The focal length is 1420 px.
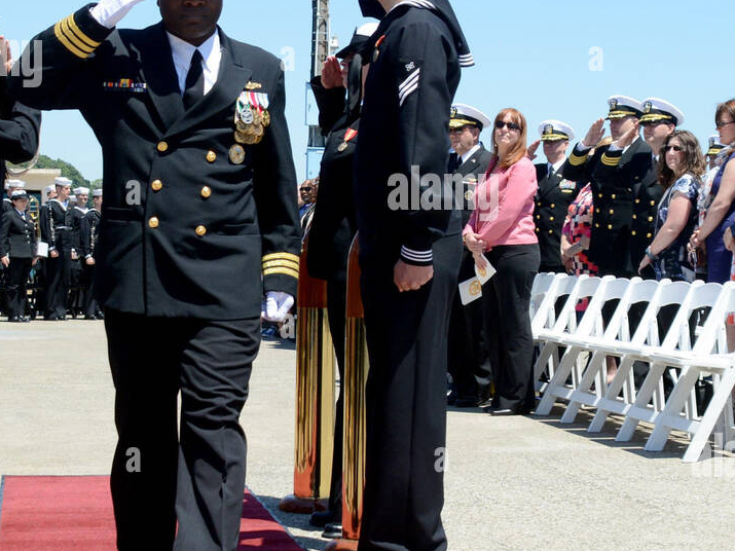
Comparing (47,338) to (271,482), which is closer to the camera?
(271,482)

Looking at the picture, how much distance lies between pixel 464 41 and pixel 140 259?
5.37ft

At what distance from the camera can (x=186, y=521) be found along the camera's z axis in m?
4.47

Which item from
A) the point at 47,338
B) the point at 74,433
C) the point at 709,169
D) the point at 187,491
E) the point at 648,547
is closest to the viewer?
the point at 187,491

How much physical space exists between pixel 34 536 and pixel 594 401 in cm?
523

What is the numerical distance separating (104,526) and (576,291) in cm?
586

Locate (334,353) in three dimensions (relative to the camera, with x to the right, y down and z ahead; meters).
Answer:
(-0.16, 0.37, 6.79)

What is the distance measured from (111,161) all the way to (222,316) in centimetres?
65

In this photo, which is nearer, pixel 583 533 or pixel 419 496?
pixel 419 496

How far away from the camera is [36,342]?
18133 millimetres

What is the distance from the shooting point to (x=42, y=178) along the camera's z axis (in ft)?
115

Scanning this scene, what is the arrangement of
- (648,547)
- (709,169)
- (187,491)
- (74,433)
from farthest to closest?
(709,169) → (74,433) → (648,547) → (187,491)

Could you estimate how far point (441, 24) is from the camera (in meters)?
5.34

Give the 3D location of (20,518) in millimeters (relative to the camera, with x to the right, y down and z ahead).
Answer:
(-1575, 1103, 6555)

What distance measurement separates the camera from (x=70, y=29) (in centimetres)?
475

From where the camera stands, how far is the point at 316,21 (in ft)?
89.3

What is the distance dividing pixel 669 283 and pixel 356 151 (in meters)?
5.04

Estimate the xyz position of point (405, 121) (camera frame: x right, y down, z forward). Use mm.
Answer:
(139, -562, 5172)

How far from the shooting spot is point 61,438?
927 centimetres

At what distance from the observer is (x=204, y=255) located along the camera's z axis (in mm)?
4644

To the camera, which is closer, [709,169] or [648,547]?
[648,547]

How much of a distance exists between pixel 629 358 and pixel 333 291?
13.1 feet

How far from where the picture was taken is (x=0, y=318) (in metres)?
24.8
